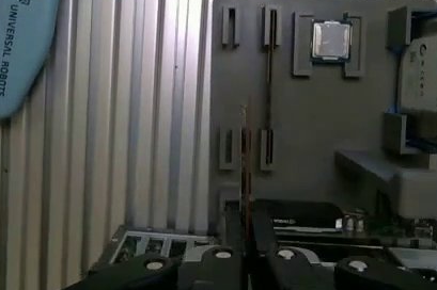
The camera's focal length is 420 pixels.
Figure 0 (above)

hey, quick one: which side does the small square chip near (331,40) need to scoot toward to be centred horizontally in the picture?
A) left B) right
A

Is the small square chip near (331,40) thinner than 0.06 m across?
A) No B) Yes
B

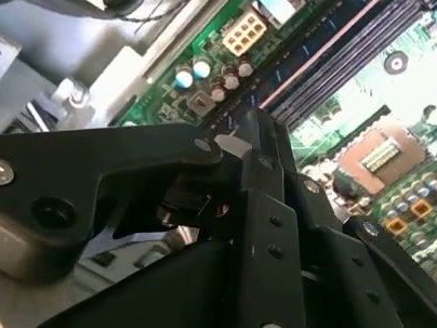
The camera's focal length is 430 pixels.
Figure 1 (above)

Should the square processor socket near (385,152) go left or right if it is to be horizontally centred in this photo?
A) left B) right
A

